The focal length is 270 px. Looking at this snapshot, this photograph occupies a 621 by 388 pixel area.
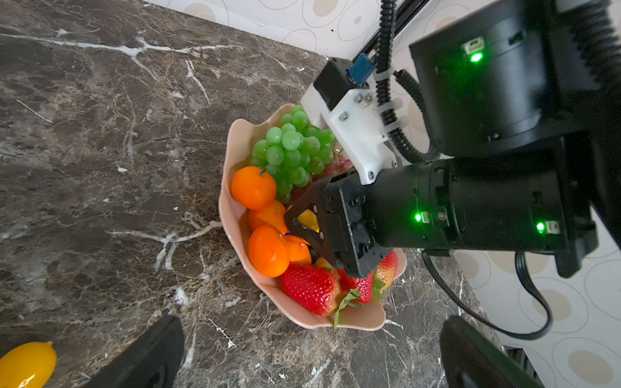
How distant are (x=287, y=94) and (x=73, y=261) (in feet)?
1.187

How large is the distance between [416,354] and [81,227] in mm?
413

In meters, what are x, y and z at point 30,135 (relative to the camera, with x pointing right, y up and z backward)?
(-0.229, 0.045, -0.215)

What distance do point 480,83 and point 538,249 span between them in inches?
3.38

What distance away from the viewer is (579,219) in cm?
12.9

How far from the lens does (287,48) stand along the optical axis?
1.737 ft

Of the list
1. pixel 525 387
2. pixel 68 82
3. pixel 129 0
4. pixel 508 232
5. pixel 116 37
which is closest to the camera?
pixel 525 387

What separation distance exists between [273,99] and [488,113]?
35.9 cm

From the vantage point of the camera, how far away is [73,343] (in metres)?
0.184

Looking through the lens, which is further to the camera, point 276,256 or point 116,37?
point 116,37

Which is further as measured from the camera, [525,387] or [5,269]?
[5,269]

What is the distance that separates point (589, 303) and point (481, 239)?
1.874 ft

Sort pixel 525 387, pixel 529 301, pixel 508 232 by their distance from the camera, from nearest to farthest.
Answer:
1. pixel 525 387
2. pixel 508 232
3. pixel 529 301

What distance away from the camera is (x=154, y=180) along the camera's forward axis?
0.261m

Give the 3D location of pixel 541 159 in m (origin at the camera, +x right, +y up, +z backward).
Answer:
(0.112, 0.016, -0.127)

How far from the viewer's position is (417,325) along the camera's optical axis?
16.06 inches

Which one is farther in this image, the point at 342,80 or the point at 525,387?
the point at 342,80

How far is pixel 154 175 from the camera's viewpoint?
0.262 meters

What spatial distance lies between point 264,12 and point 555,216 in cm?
51.1

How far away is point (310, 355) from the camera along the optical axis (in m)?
0.284

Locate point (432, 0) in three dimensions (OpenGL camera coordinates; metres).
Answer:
(0.277, 0.415, -0.585)

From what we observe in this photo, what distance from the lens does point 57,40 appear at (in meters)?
0.258

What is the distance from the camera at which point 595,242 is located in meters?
0.136
